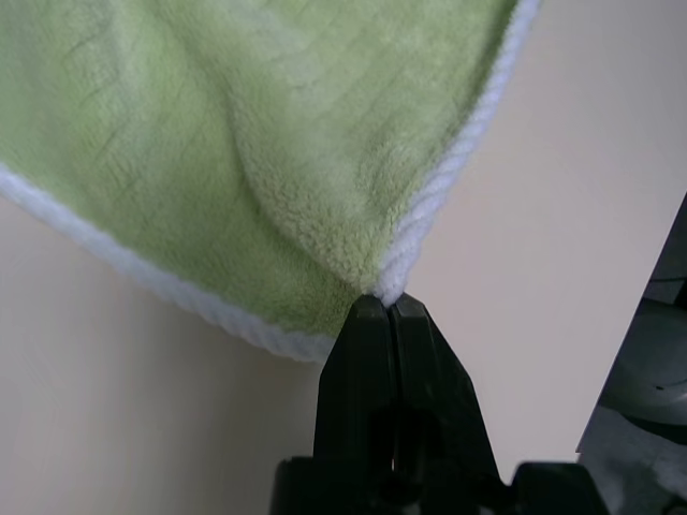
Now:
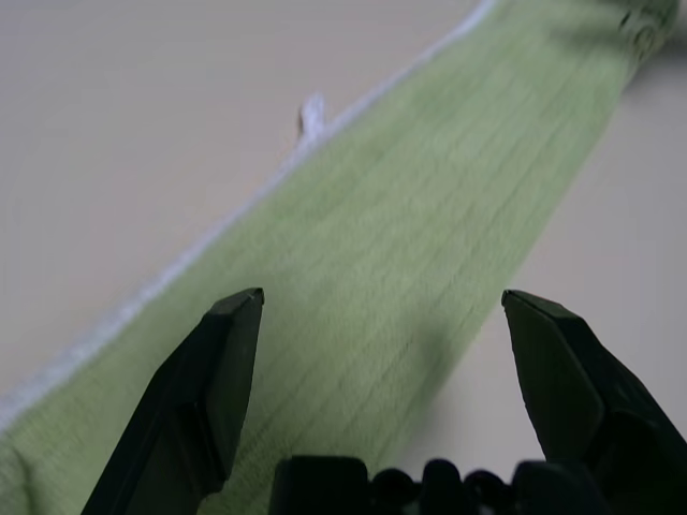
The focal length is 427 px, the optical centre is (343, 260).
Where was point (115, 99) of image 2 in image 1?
out of view
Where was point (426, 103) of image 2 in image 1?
out of view
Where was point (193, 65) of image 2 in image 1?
out of view
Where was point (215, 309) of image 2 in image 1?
on the gripper
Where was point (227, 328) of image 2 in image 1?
on the gripper
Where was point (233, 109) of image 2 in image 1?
out of view
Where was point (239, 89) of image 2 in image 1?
out of view
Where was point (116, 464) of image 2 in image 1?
on the gripper
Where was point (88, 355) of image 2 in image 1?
out of view
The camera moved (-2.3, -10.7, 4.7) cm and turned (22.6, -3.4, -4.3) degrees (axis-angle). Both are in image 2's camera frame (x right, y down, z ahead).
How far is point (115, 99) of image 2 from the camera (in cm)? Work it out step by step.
In image 1: out of view, so can't triangulate
Depth by eye ≈ 23.1 cm
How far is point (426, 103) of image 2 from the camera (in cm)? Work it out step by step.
In image 1: out of view, so can't triangulate
Depth by eye ≈ 25.3 cm
